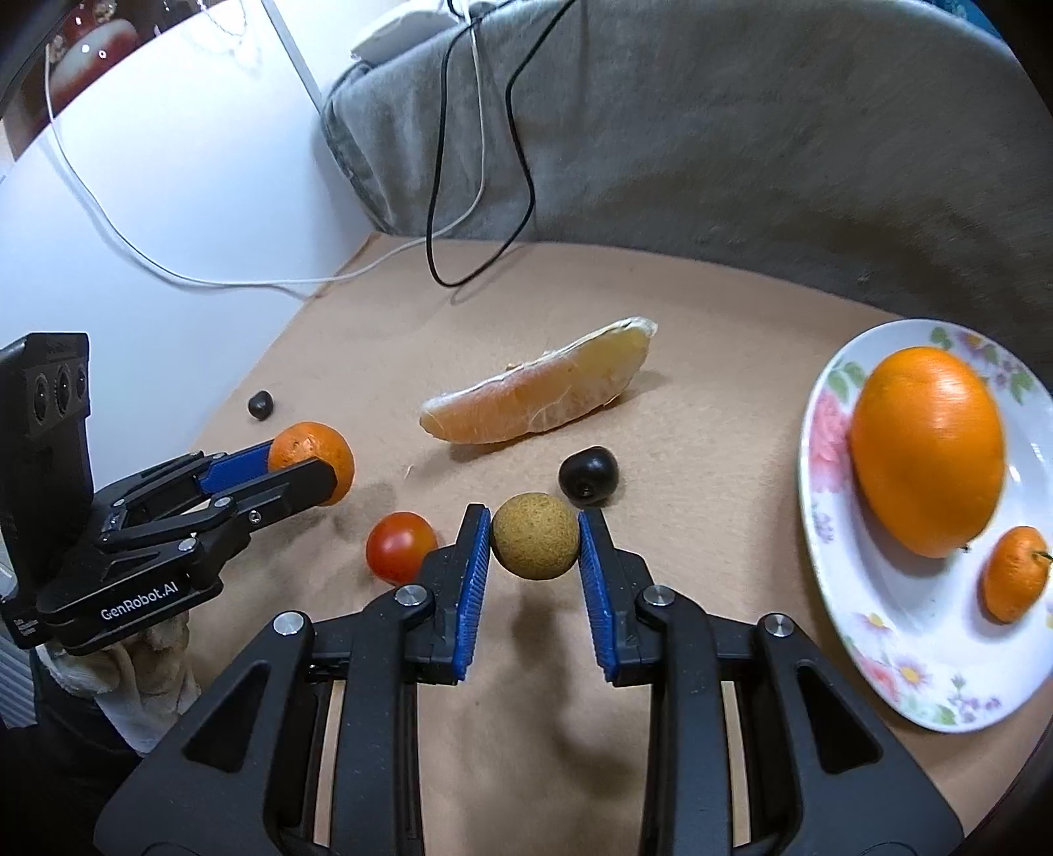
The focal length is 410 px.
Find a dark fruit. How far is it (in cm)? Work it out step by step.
Pixel: (588, 475)
Edge pixels: (562, 490), (618, 467)
Span in the image = sqrt((618 - 562)**2 + (490 - 467)**2) = 61 px
Physical span ~ 2.4 cm
Depth = focal length * physical span / span in the image = 410 * 2.4 / 61 = 16.1 cm
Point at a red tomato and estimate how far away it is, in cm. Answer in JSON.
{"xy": [400, 545], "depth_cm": 15.1}
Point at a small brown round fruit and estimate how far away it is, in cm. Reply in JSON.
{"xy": [534, 545], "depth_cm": 10.3}
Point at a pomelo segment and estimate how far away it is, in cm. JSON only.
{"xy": [540, 398], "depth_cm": 18.1}
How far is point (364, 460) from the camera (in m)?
0.218
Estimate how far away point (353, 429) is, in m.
0.236
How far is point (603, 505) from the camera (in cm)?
16.1
